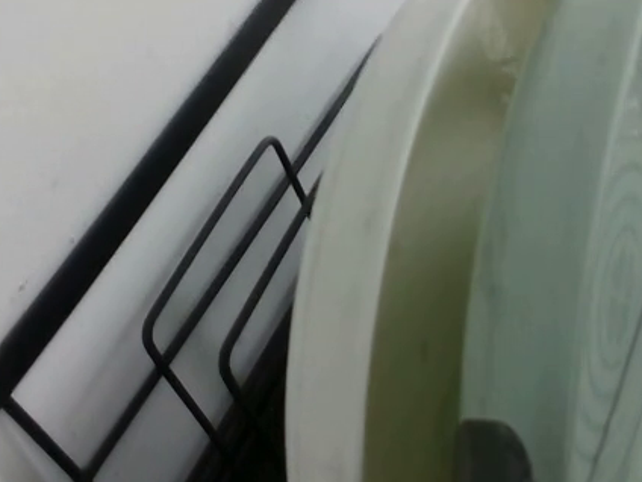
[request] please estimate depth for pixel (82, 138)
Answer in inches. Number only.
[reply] 9.9
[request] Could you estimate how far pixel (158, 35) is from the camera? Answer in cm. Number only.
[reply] 27.2
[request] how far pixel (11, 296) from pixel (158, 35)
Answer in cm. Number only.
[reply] 8.8
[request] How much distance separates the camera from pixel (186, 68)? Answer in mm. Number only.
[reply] 284
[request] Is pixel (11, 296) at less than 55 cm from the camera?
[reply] yes
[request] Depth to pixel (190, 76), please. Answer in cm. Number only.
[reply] 28.6
